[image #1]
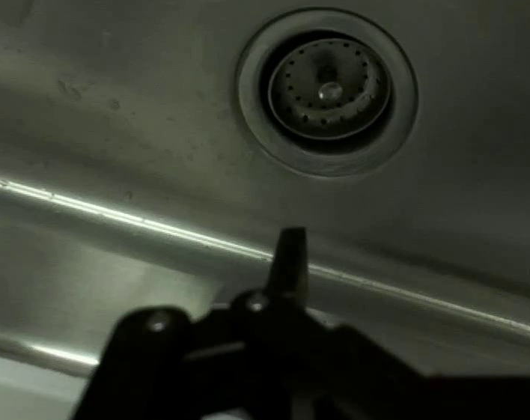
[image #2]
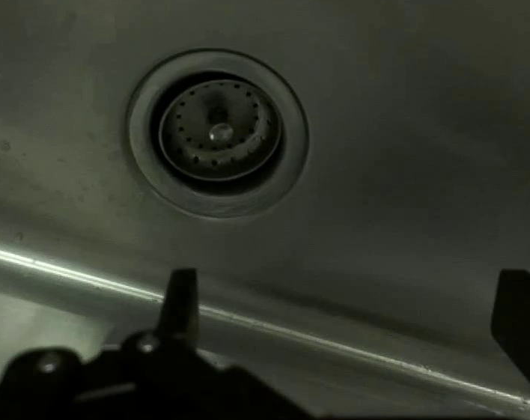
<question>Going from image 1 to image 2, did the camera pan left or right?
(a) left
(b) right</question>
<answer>(b) right</answer>
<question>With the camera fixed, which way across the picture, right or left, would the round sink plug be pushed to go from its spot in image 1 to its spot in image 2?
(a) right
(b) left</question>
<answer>(b) left</answer>
